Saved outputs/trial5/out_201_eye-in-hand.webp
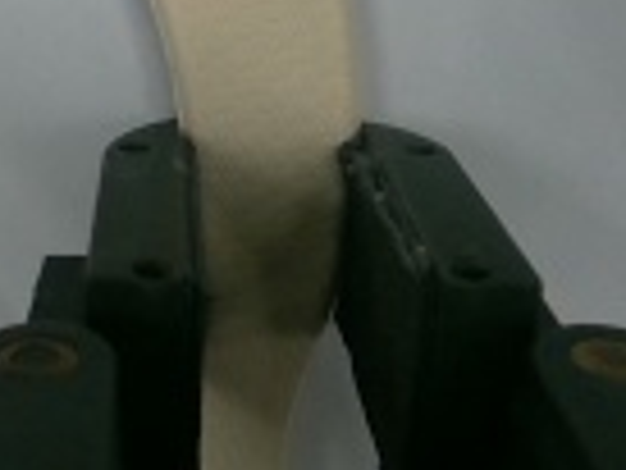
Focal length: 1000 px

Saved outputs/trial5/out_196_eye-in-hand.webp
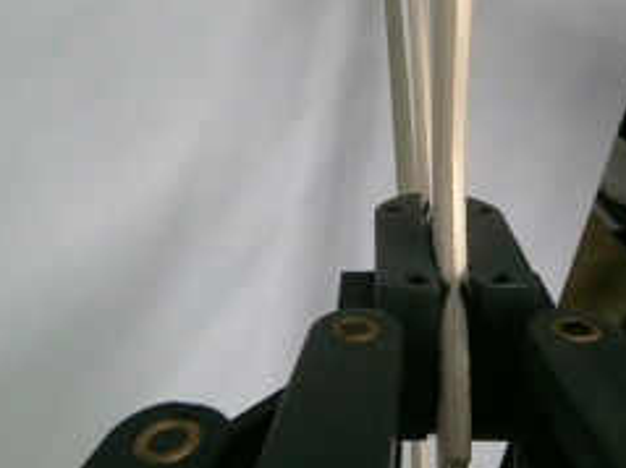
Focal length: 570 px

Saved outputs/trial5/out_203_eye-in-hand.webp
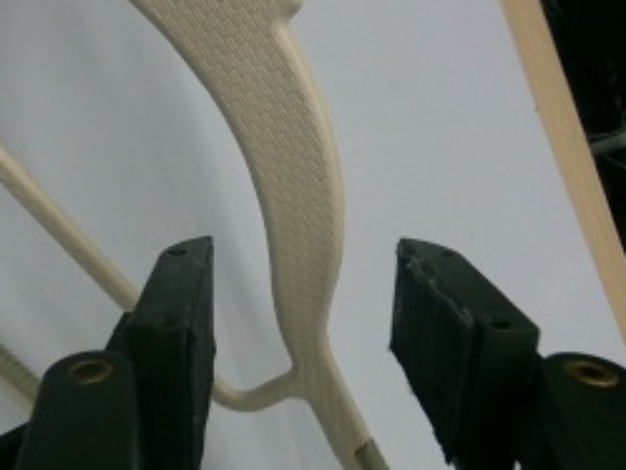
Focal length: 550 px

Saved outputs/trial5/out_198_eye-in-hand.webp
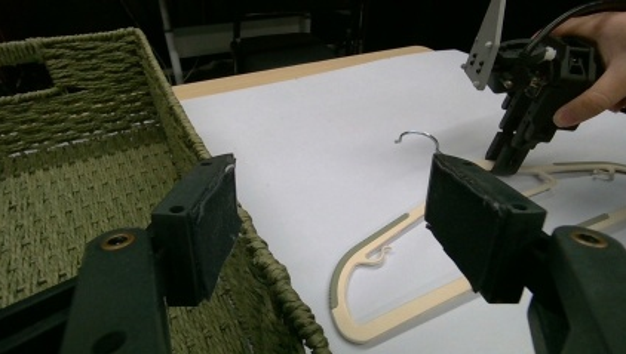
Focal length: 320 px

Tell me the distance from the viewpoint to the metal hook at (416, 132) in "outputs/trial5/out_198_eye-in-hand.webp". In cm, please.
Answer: 42.6
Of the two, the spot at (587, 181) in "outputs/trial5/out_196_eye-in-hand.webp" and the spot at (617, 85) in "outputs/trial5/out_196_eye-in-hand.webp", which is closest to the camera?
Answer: spot at (587, 181) in "outputs/trial5/out_196_eye-in-hand.webp"
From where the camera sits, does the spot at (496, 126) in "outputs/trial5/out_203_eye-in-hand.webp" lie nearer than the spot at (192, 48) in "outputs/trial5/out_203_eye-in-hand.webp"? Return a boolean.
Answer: false
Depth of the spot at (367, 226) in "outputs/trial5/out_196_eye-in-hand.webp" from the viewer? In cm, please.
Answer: 20.2
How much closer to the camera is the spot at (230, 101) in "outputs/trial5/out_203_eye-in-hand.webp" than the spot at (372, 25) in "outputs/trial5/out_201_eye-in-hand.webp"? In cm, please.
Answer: 2.8
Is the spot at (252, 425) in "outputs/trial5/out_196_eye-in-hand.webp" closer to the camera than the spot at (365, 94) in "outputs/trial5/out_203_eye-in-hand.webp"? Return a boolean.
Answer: true
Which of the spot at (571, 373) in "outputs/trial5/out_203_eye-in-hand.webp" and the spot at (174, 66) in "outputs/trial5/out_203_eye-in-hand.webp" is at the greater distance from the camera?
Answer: spot at (174, 66) in "outputs/trial5/out_203_eye-in-hand.webp"
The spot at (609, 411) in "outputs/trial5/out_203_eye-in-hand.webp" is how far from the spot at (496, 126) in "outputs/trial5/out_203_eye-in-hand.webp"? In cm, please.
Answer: 33.5
